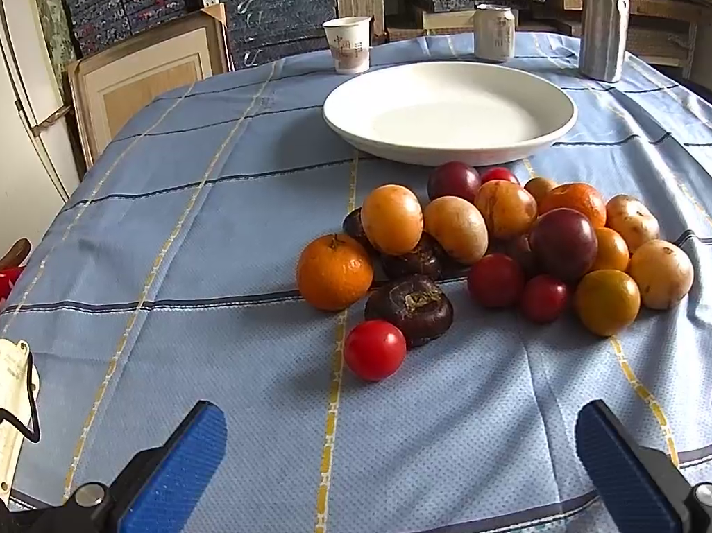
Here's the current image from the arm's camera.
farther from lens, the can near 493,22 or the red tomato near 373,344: the can
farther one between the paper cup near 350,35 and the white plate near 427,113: the paper cup
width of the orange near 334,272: 46 mm
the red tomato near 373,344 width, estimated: 31 mm
